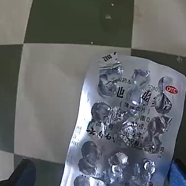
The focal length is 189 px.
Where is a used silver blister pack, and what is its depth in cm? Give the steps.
Position in the image: (124, 142)
Edge pixels: (74, 129), (173, 152)
Size in the image = √((173 − 74)² + (152 − 129)²) = 102 px
Actual size ≈ 6.4 cm
Distance from the camera = focal length × actual size ÷ size in the image = 189 × 6.4 ÷ 102 = 11.9 cm
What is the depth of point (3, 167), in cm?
13.9
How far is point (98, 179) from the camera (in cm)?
11.2
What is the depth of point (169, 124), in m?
0.111
